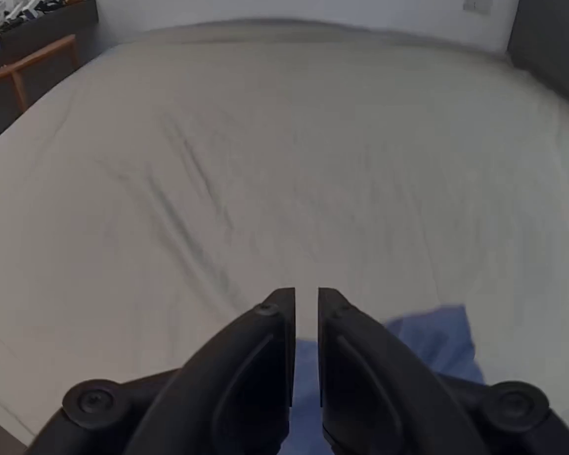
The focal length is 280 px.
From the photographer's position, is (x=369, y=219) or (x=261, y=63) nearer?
(x=369, y=219)

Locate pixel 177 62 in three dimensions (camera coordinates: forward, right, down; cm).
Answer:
(70.2, -33.4, -47.5)

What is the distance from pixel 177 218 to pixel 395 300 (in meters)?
0.265

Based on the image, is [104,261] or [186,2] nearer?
[104,261]

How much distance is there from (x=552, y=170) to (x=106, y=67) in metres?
1.290

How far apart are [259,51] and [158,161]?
1.900ft

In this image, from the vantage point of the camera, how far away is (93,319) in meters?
0.247

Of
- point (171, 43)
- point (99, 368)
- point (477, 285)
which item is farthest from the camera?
point (171, 43)

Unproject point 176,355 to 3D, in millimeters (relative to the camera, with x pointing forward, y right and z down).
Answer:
(234, -98, 121)

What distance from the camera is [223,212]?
1.120 ft

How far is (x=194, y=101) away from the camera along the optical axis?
53.2 centimetres

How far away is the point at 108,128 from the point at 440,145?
0.638 meters

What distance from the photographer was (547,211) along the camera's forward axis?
322mm

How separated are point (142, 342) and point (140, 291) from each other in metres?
0.056

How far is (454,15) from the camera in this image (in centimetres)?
91.5

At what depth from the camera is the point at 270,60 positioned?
69.6 centimetres

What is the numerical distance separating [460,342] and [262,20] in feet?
4.441

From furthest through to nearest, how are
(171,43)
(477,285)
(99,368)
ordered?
(171,43), (477,285), (99,368)

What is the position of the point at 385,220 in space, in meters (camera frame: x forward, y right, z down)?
(0.331, 0.123, -0.006)

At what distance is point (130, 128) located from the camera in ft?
1.533

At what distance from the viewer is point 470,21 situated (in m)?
0.920

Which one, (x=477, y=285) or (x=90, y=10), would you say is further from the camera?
(x=90, y=10)

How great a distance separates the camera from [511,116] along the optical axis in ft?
1.704
